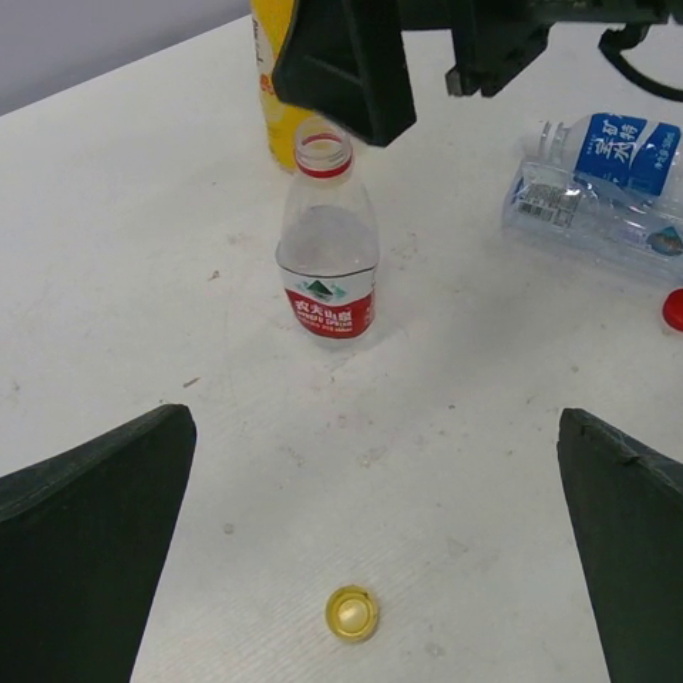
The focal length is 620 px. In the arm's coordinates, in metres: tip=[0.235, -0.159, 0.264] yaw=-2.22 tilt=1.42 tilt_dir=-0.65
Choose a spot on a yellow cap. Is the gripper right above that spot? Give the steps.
Yellow cap: at (350, 615)
Where the gripper would land: (381, 591)
Offset right in the picture ≈ -0.018 m
Offset up in the picture ≈ -0.014 m
Picture right, in the arm's axes = (cos(yaw), sin(yaw)) = (cos(-2.22), sin(-2.22)) = (-0.605, -0.797)
Picture up, in the arm's axes = (-sin(yaw), cos(yaw)) = (0.797, -0.605)
Move = offset right · picture right + offset up · picture up = -0.018 · (-0.605, -0.797) + (-0.014) · (0.797, -0.605) = (0.000, 0.023) m
Target = tip + move = (0.235, -0.159) + (0.000, 0.023) = (0.235, -0.136) m
Distance to move = √(0.000² + 0.023²) = 0.023 m
Lined up (within 0.02 m)? 0.023 ≥ 0.02, so no
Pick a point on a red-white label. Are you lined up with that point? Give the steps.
Red-white label: at (329, 299)
Where the gripper would land: (381, 591)
Offset right in the picture ≈ -0.037 m
Offset up in the picture ≈ 0.166 m
Picture right, in the arm's axes = (cos(yaw), sin(yaw)) = (cos(-2.22), sin(-2.22)) = (-0.605, -0.797)
Picture up, in the arm's axes = (-sin(yaw), cos(yaw)) = (0.797, -0.605)
Move = offset right · picture right + offset up · picture up = -0.037 · (-0.605, -0.797) + 0.166 · (0.797, -0.605) = (0.155, -0.071) m
Target = tip + move = (0.235, -0.159) + (0.155, -0.071) = (0.390, -0.230) m
Distance to move = √(0.155² + (-0.071)²) = 0.170 m
Lined up (within 0.02 m)? 0.170 ≥ 0.02, so no
